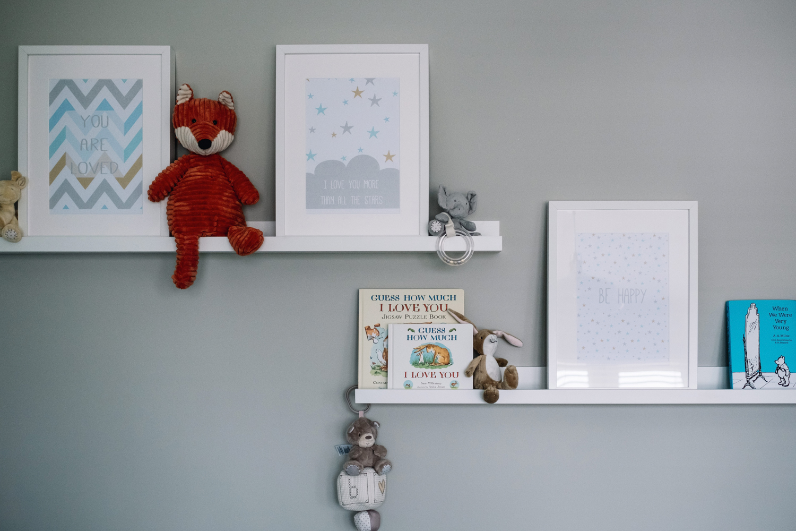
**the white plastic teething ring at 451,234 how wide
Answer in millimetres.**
My estimate is 75 mm.

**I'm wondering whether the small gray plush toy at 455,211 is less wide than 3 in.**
No.

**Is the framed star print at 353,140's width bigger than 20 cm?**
Yes.

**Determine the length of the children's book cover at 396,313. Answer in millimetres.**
That's around 260 mm.

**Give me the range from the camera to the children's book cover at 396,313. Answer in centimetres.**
It's about 120.3 cm away.

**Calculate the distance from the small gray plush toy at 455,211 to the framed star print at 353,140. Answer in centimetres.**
26.5 cm

